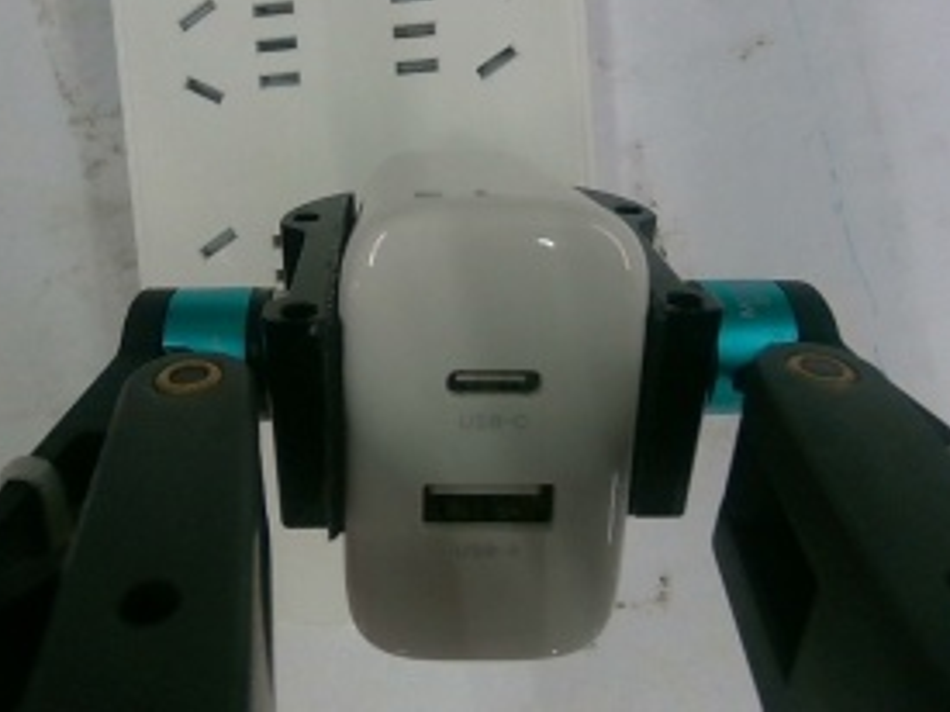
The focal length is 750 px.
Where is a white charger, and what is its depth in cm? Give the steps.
Position in the image: (495, 274)
Edge pixels: (347, 407), (633, 407)
Span in pixels = 633 − 347 = 286 px
True span ≈ 3.3 cm
Depth = focal length × true span / span in pixels = 750 × 3.3 / 286 = 8.7 cm
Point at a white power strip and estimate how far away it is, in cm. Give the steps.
Position in the image: (354, 15)
Edge pixels: (124, 87), (586, 63)
Span in pixels = √((586 − 124)² + (87 − 63)²) = 463 px
True span ≈ 8.5 cm
Depth = focal length × true span / span in pixels = 750 × 8.5 / 463 = 13.8 cm
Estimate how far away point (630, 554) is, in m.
0.170
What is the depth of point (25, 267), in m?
0.177
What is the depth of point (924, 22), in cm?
15.3
